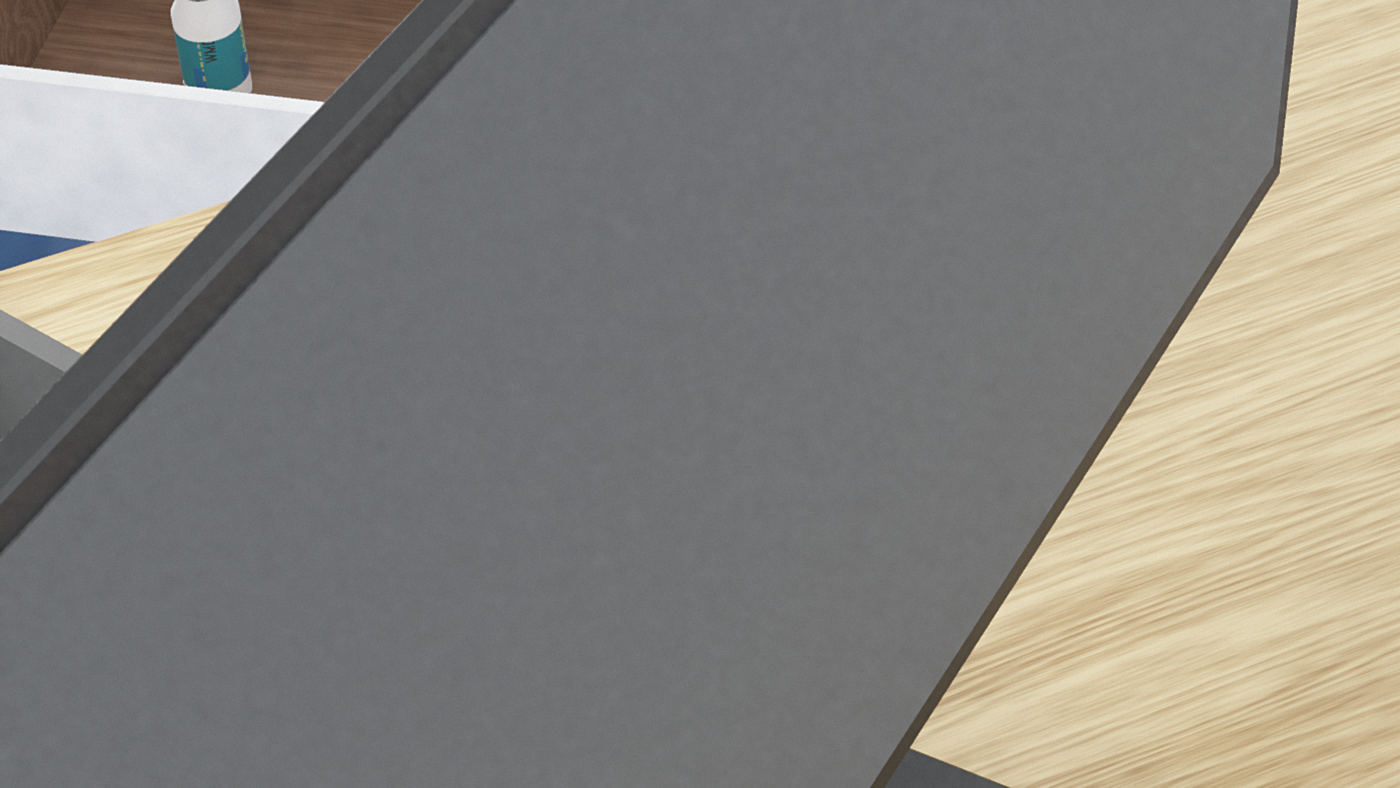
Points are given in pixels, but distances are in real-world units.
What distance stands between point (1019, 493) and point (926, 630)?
5.9 cm

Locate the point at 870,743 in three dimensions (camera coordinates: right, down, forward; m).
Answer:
(0.045, 0.092, 0.895)

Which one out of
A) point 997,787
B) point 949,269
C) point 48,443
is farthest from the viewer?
point 997,787

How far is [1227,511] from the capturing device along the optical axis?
1.136 m

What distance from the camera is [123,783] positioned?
21.35 inches

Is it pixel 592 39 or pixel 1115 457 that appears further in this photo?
pixel 1115 457

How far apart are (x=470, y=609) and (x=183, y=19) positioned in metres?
1.713

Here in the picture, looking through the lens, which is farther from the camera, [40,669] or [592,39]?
[592,39]

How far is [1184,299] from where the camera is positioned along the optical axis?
3.402ft

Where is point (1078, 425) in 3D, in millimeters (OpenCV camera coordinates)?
(109, 9, 976)

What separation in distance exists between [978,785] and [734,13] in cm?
43.7

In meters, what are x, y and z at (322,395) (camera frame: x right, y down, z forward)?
(-0.062, 0.000, 0.560)

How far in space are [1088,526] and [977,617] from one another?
0.637ft

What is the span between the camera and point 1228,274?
1.219m

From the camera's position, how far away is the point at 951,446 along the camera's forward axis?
34.44 inches

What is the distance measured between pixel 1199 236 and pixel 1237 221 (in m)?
0.042

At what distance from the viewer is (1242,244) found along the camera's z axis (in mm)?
1230

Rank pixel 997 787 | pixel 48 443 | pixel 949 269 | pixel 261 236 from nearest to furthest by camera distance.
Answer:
pixel 48 443 < pixel 261 236 < pixel 949 269 < pixel 997 787

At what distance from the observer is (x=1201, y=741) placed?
3.496 feet

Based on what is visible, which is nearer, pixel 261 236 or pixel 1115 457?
pixel 261 236

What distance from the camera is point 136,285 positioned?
4.055 ft

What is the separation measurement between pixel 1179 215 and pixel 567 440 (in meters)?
0.389

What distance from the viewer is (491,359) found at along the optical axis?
61.3cm
